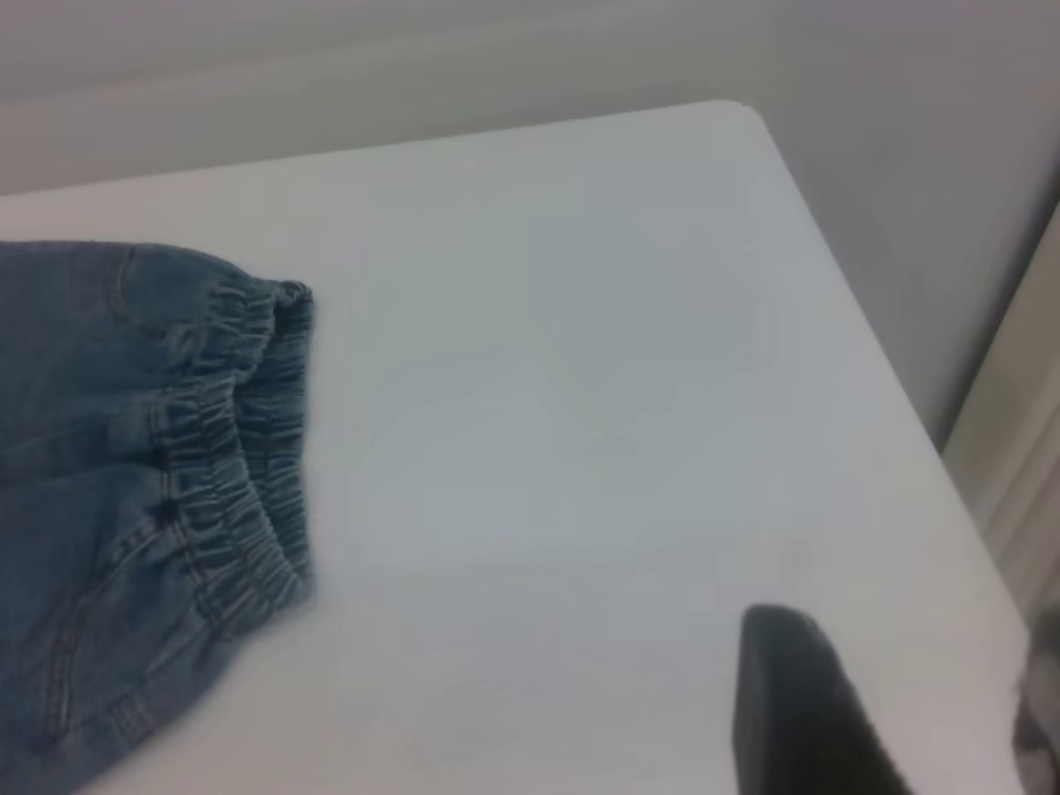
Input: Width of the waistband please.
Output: 7.1 cm.
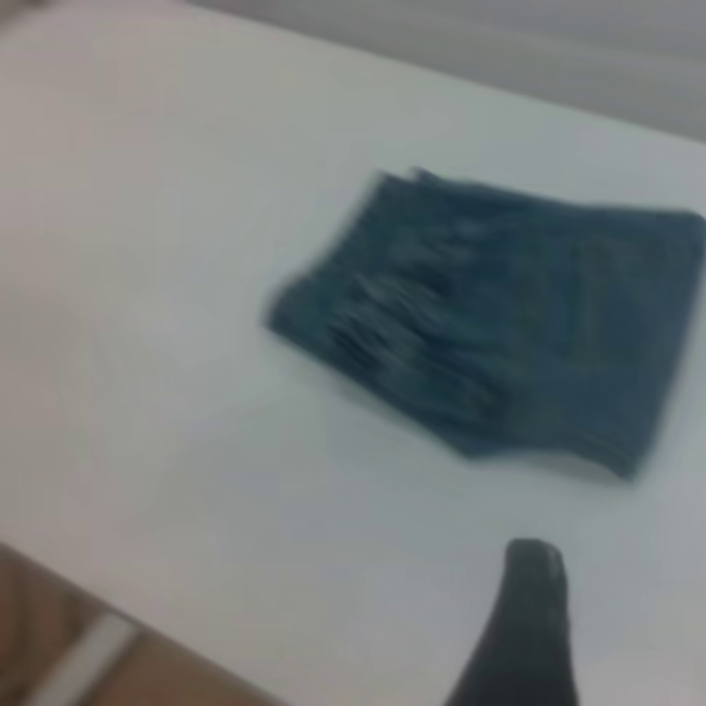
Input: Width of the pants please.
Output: 28.9 cm.
